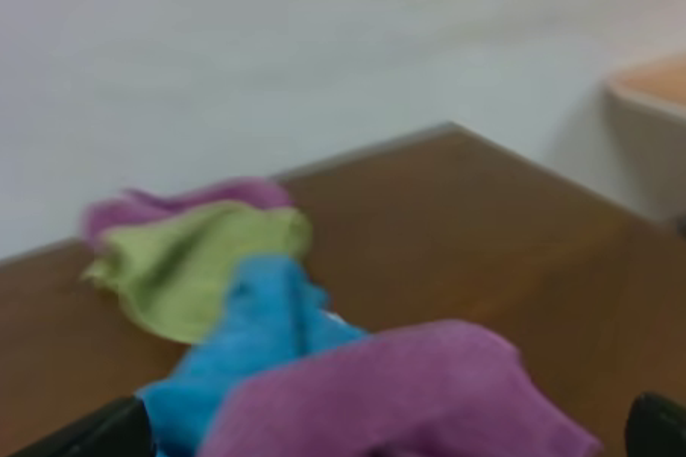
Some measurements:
Question: Would cropping away the left half of the photo leave the part of the green cloth located at (167, 261) in it?
Answer: no

Question: To slide the green cloth located at (167, 261) toward the centre of the photo, which side of it should I push, left or right?
Answer: left

